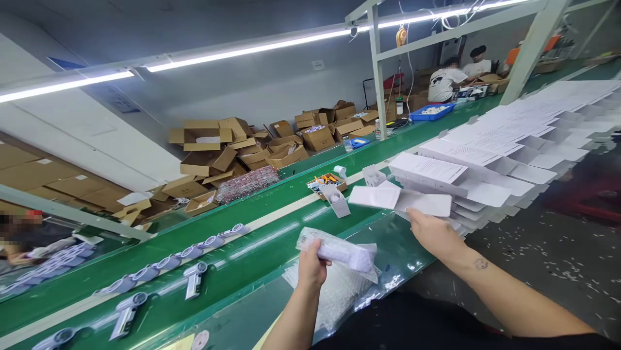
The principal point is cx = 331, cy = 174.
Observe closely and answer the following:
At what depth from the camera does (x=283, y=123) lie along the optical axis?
3.98m

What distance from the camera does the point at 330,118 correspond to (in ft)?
13.87

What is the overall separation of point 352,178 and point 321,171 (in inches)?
14.37

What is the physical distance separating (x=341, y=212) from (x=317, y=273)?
0.41 metres

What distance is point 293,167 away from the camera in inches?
54.35

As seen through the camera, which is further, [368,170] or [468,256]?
[368,170]

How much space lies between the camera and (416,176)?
409 millimetres

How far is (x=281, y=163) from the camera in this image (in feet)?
7.50

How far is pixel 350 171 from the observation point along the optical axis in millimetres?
1586

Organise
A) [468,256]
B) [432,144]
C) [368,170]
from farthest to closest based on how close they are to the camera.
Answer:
1. [368,170]
2. [432,144]
3. [468,256]

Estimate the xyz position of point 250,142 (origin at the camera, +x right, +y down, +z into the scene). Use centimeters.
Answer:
(-143.6, -76.5, 270.4)

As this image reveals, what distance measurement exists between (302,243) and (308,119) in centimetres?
379.3

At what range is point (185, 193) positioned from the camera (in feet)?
9.98

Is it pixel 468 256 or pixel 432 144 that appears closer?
pixel 468 256

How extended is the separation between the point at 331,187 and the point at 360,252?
0.40 metres

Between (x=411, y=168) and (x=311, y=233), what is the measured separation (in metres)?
0.35

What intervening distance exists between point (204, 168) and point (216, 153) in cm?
40.9

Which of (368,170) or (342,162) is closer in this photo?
(368,170)

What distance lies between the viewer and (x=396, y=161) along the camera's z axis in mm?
447

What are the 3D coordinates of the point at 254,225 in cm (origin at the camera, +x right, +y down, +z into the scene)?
(-44.4, 39.2, 88.4)

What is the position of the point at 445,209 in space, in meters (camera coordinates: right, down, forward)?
(0.259, 0.104, 0.344)

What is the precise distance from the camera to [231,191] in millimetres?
1126

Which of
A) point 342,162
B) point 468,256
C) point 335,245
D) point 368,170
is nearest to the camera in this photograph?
point 468,256
